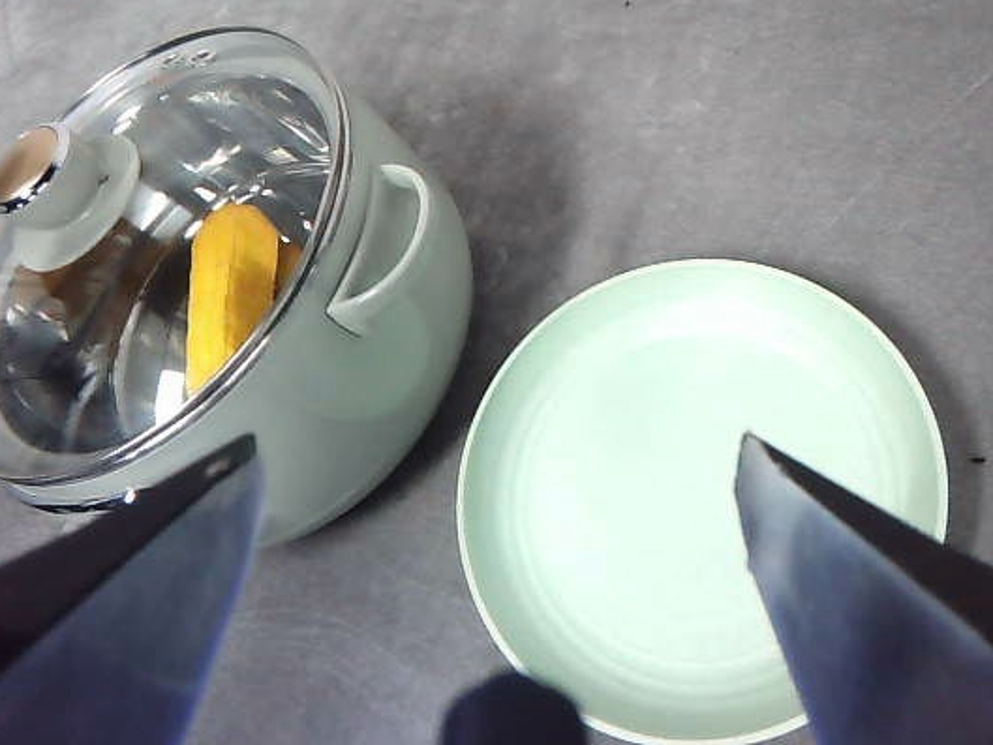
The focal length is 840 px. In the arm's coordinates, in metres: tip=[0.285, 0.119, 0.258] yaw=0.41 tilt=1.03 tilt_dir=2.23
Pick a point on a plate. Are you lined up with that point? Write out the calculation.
Plate: at (601, 539)
Where the gripper would land if it went straight down: (739, 703)
Error right in the picture ≈ -0.049 m
Error up in the picture ≈ 0.068 m
Picture right, in the arm's axes = (cos(yaw), sin(yaw)) = (cos(0.41), sin(0.41)) = (0.917, 0.399)
Picture up, in the arm's axes = (-sin(yaw), cos(yaw)) = (-0.399, 0.917)
Move = error right × picture right + error up × picture up = -0.049 × (0.917, 0.399) + 0.068 × (-0.399, 0.917) = (-0.072, 0.043) m
Goal = tip + move = (0.285, 0.119) + (-0.072, 0.043) = (0.213, 0.162) m
Length of the move = √((-0.072)² + 0.043²) = 0.084 m
Lined up (within 0.02 m)? 0.084 ≥ 0.02, so no
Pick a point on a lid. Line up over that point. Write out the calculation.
Lid: at (59, 355)
Where the gripper would land if it went straight down: (739, 703)
Error right in the picture ≈ -0.312 m
Error up in the picture ≈ 0.171 m
Picture right, in the arm's axes = (cos(yaw), sin(yaw)) = (cos(0.41), sin(0.41)) = (0.917, 0.399)
Picture up, in the arm's axes = (-sin(yaw), cos(yaw)) = (-0.399, 0.917)
Move = error right × picture right + error up × picture up = -0.312 × (0.917, 0.399) + 0.171 × (-0.399, 0.917) = (-0.354, 0.032) m
Goal = tip + move = (0.285, 0.119) + (-0.354, 0.032) = (-0.069, 0.151) m
Length of the move = √((-0.354)² + 0.032²) = 0.355 m
Lined up before the move (within 0.02 m)? 0.355 ≥ 0.02, so no
